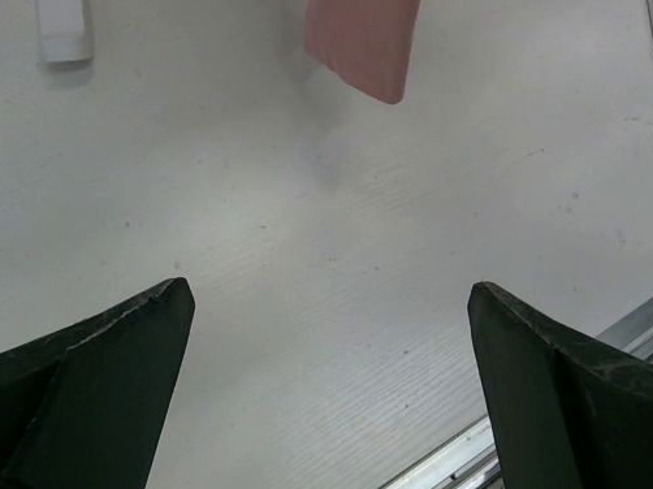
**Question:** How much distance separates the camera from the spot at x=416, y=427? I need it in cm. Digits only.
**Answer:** 36.6

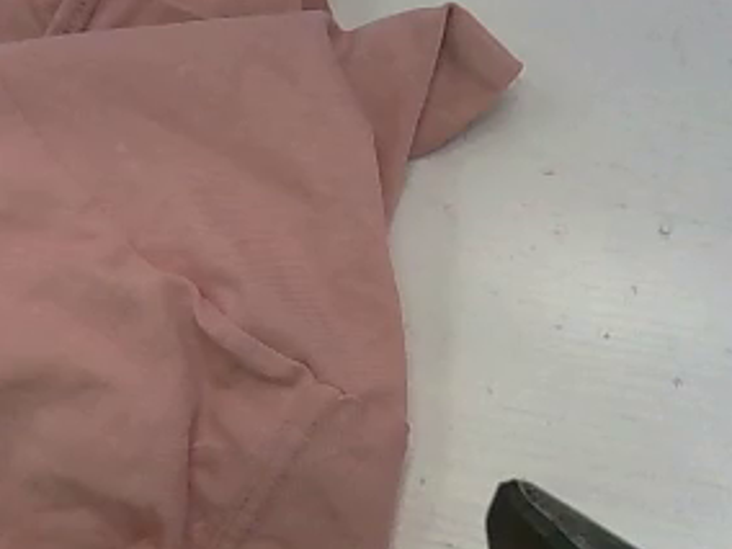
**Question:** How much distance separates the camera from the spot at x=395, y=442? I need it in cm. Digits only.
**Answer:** 27.9

